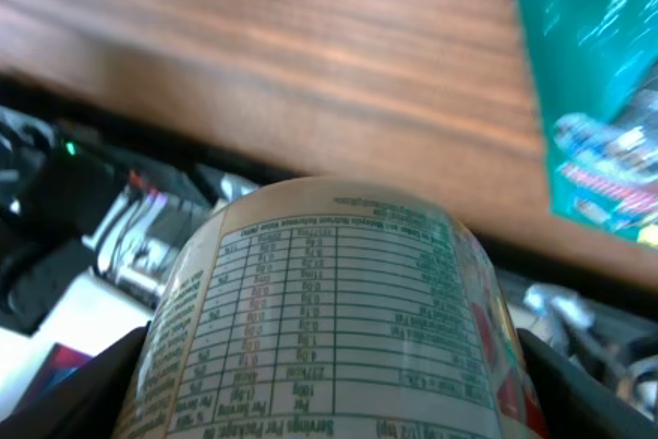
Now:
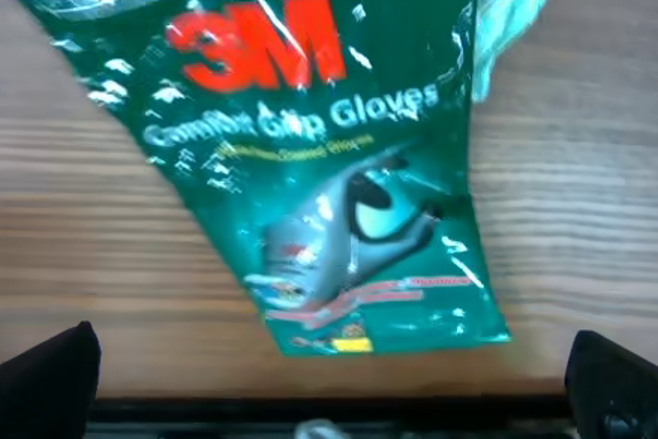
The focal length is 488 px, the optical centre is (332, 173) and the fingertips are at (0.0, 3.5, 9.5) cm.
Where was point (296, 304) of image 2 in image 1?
[637, 179]
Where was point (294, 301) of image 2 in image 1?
[638, 176]
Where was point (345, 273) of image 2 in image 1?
out of view
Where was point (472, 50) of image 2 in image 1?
out of view
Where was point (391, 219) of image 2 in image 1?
out of view
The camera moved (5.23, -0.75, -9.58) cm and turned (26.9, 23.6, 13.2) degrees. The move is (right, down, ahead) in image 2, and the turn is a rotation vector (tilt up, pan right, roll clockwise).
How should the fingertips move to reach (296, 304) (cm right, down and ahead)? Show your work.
Same point in image 1: (637, 179)
Lens distortion: small
Without the rotation = (637, 179) rotated by (-26.9, -23.6, -13.2) degrees = (437, 361)
Disparity in x = 437 - 296 = 141 px
Pixels from centre = 437 - 332 = 105 px
Depth = (focal length * move right - pixels from centre * move ahead) / disparity = (488 * 5.23 - 105 * (-9.58)) / 141 = (2552.24 - (-1005.9)) / 141 = 3558.14 / 141 = 25.2 cm
Right of the camera = (x - centre x) * depth / focal length = (296 - 332) * 25.2 / 488 = -1.9 cm
Down from the camera = (y - centre y) * depth / focal length = (304 - 173) * 25.2 / 488 = 6.8 cm
Offset = (right, down, depth) - fingertips = (-1.9, 6.8, 25.2) - (0.0, 3.5, 9.5) = (-1.9, 3.3, 15.7) cm
Would the fingertips close on that exact spot? no
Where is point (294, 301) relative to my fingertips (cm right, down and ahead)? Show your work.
Same point in image 1: (638, 176)
Lens distortion: small
Without the rotation = (638, 176) rotated by (-26.9, -23.6, -13.2) degrees = (436, 358)
Disparity in x = 436 - 294 = 142 px
Pixels from centre = 436 - 332 = 104 px
Depth = (focal length * move right - pixels from centre * move ahead) / disparity = (488 * 5.23 - 104 * (-9.58)) / 142 = (2552.24 - (-996.32)) / 142 = 3548.56 / 142 = 25.0 cm
Right of the camera = (x - centre x) * depth / focal length = (294 - 332) * 25.0 / 488 = -1.9 cm
Down from the camera = (y - centre y) * depth / focal length = (301 - 173) * 25.0 / 488 = 6.6 cm
Offset = (right, down, depth) - fingertips = (-1.9, 6.6, 25.0) - (0.0, 3.5, 9.5) = (-1.9, 3.1, 15.5) cm
Would the fingertips close on that exact spot? no
